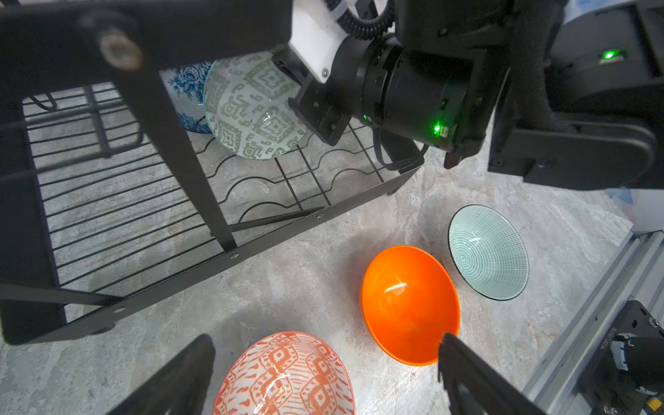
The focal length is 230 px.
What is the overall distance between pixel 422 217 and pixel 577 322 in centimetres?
27.2

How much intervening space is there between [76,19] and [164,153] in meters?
0.045

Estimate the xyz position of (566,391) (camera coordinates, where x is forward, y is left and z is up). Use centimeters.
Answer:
(30.6, -31.7, -22.1)

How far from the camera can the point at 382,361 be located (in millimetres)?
273

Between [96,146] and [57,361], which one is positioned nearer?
[57,361]

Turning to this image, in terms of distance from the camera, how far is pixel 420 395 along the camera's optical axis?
268 mm

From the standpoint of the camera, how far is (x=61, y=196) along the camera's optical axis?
0.261m

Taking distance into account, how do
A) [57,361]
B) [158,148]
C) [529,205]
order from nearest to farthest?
[158,148] < [57,361] < [529,205]

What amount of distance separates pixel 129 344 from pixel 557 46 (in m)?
0.394

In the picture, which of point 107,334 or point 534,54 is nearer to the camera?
point 534,54

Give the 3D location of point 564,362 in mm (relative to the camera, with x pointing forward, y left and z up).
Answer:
(321, -331, -194)

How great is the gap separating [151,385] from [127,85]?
0.264ft

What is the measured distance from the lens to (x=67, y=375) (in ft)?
0.696

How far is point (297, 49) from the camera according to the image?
0.518ft

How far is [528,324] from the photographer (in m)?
0.330

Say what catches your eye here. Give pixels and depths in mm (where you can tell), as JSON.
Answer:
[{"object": "dish rack", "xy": [230, 257], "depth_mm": 222}, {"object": "grey-green patterned bowl", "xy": [251, 108]}]

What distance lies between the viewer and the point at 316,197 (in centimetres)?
32.9

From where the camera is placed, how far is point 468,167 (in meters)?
0.415
